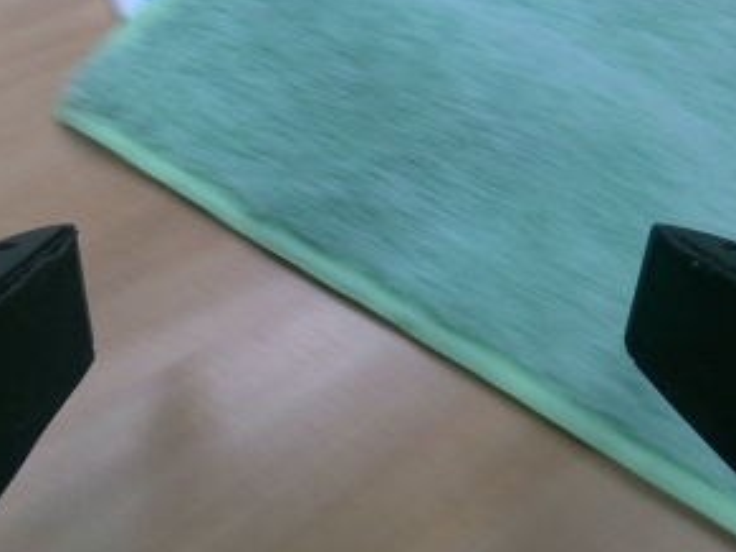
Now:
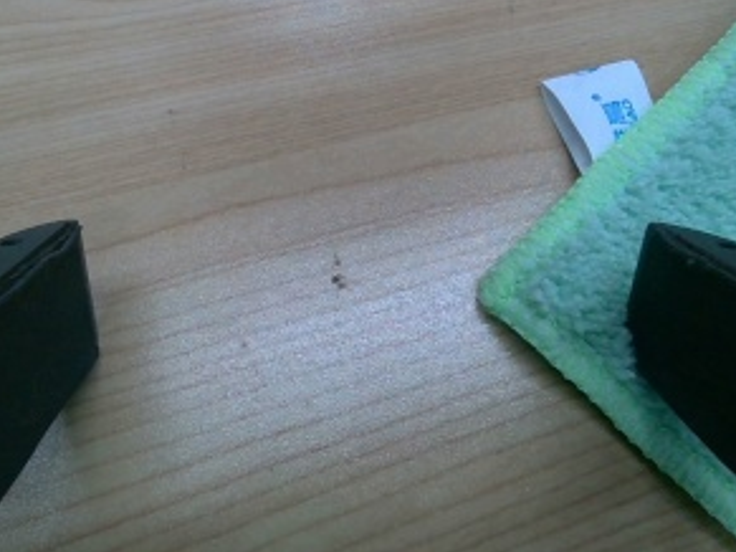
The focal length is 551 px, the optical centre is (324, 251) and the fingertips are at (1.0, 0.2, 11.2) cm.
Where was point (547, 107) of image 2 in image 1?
[107, 0]
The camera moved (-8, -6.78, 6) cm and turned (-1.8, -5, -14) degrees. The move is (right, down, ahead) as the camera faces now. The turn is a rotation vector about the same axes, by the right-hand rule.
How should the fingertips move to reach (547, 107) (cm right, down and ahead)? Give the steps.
Match in image 1: (107, 0)
Lens distortion: small
Without the rotation = (107, 0) rotated by (1.8, 5, 14) degrees = (225, -54)
Parallax in x = 225 - 547 = -322 px
Pixels from centre = 225 - 324 = -99 px
Depth = (focal length · move right - pixels from centre · move ahead) / parallax = (551 · (-8) - (-99) · 6) / (-322) = (-4408 - (-594)) / (-322) = -3814 / (-322) = 11.8 cm
Right of the camera = (x - centre x) · depth / focal length = (547 - 324) · 11.8 / 551 = 4.8 cm
Down from the camera = (y - centre y) · depth / focal length = (107 - 251) · 11.8 / 551 = -3.1 cm
Offset = (right, down, depth) - fingertips = (4.8, -3.1, 11.8) - (1.0, 0.2, 11.2) = (3.8, -3.3, 0.6) cm
Would closing now pinch that exact spot? no
